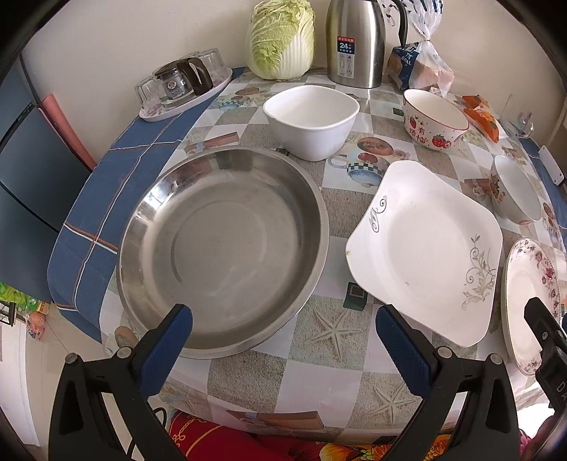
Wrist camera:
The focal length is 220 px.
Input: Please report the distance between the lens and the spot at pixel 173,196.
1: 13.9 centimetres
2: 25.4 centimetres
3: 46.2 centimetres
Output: 2
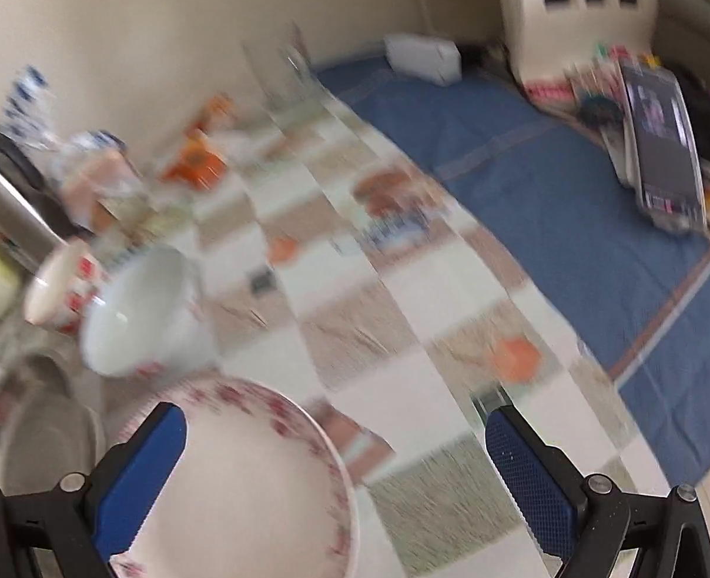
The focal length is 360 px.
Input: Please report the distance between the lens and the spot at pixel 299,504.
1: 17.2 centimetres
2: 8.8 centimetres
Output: 1
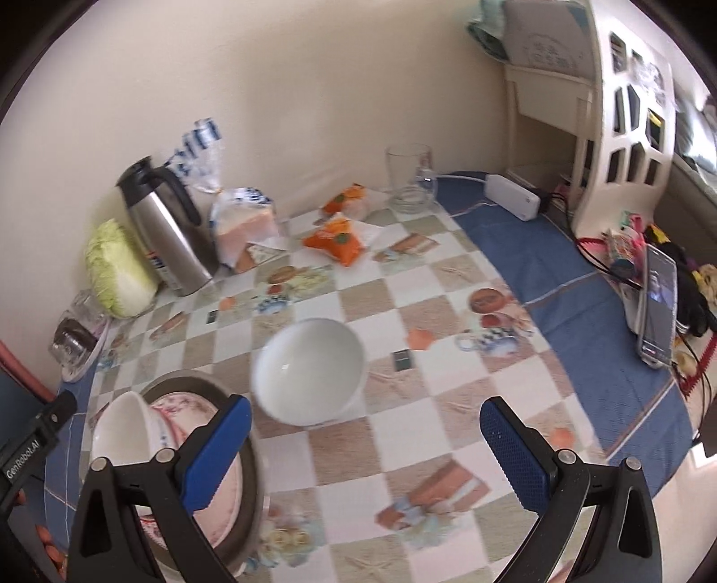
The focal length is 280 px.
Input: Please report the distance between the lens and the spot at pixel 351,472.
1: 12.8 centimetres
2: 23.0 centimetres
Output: 2
